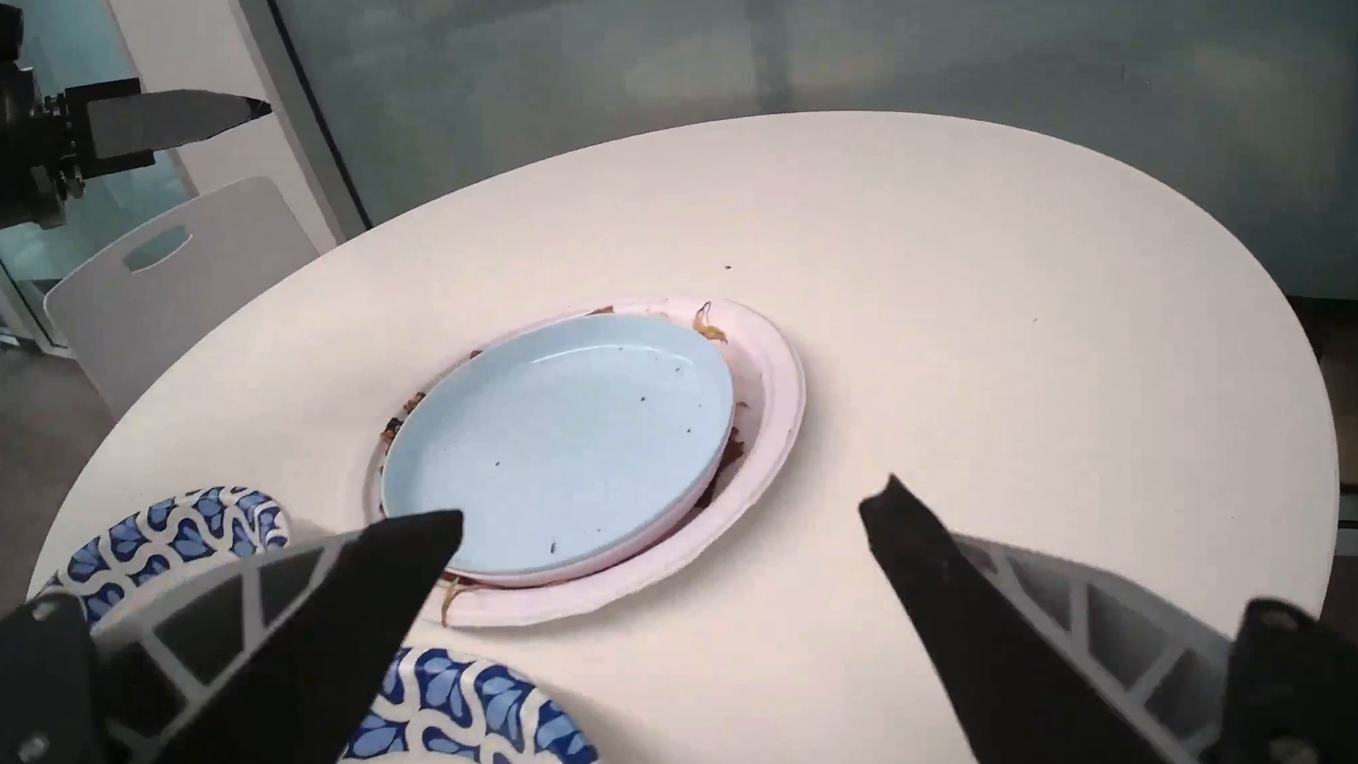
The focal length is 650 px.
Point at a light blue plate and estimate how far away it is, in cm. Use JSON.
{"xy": [588, 425], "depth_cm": 34.9}
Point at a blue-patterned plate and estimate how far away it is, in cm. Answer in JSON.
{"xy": [170, 540], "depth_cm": 32.9}
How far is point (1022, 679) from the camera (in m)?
0.069
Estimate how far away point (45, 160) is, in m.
0.227
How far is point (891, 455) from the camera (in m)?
0.306
